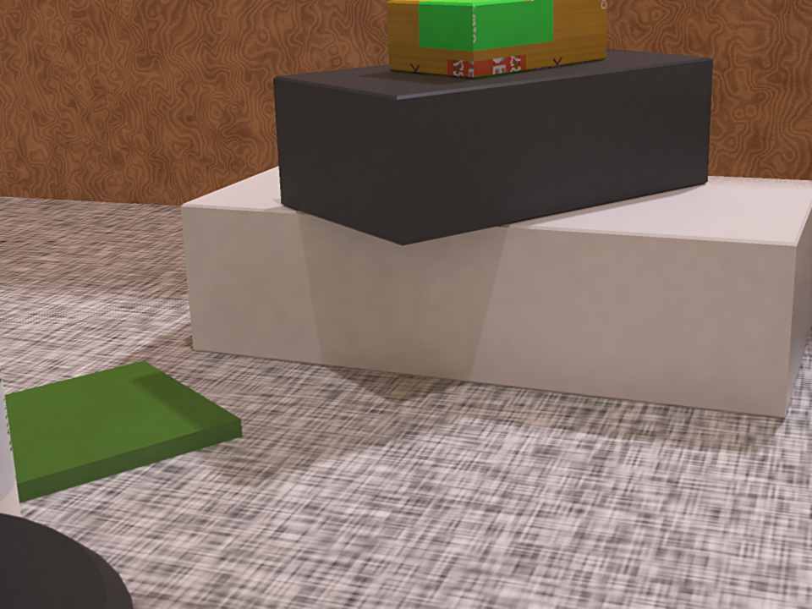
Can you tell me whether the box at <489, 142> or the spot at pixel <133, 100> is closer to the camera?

The box at <489, 142>.

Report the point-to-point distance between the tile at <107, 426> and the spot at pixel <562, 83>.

About 16.5 centimetres, straight-line.

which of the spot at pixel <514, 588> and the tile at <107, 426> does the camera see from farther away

It would be the tile at <107, 426>.

